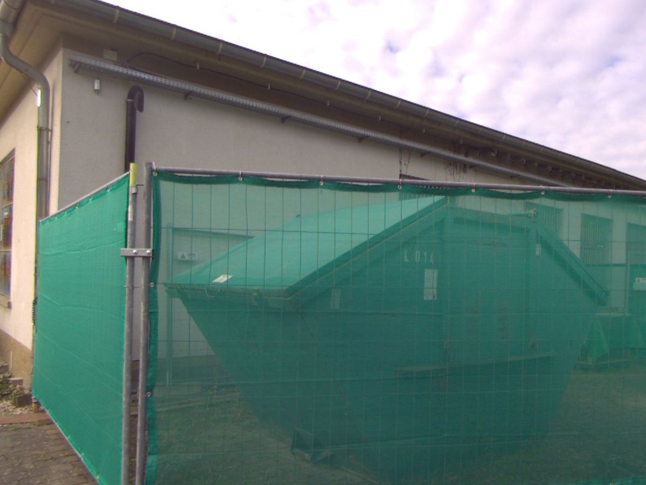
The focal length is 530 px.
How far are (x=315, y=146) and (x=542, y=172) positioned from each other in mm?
6394

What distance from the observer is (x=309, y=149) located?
7742 millimetres

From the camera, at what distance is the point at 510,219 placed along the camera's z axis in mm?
3382

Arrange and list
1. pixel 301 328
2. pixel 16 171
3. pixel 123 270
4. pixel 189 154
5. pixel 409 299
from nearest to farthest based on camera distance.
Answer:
pixel 123 270 < pixel 301 328 < pixel 409 299 < pixel 189 154 < pixel 16 171

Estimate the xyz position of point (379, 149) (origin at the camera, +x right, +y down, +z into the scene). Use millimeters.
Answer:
(903, -1435, 8718)

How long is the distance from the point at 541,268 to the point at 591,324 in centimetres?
46

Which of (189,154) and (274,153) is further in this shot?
(274,153)

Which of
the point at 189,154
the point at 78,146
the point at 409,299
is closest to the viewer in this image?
the point at 409,299

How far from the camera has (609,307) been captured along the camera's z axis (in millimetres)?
3448

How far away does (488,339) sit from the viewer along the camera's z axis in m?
3.32

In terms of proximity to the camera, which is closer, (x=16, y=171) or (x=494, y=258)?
(x=494, y=258)

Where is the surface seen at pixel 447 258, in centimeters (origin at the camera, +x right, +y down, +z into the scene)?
(78, 10, 341)

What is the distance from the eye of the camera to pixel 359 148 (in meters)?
8.47

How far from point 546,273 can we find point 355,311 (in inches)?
47.4

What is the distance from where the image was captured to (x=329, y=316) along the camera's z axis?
3.10 m

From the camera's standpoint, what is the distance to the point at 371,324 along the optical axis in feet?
10.5

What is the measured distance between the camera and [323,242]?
10.1 ft

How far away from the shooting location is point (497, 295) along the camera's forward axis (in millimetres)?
3324

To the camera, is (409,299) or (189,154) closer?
(409,299)

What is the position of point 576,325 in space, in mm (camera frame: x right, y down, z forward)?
(1561, 500, 3362)

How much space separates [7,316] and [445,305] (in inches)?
267

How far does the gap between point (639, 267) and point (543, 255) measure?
677 mm

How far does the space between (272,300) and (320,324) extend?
33 centimetres
